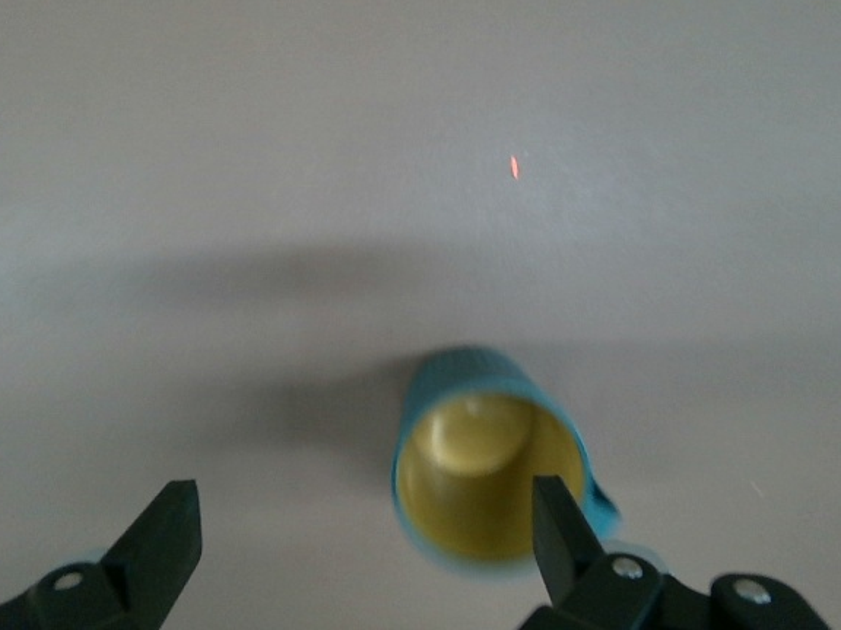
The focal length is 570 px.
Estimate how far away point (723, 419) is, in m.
0.318
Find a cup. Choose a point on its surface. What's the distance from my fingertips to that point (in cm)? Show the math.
Where the fingertips would meet: at (366, 487), depth: about 16.4 cm
Cup: at (482, 429), depth: about 31.9 cm
Ahead = object depth - fingertip depth = 31.9 - 16.4 = 15.5 cm
Right of the fingertips: about 5.5 cm
Down from the fingertips: about 2.4 cm
Distance = sqrt(ahead^2 + right^2 + down^2) = sqrt(15.5^2 + 5.5^2 + 2.4^2) = 16.6 cm
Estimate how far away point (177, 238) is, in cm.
32.2
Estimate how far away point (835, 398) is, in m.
0.315
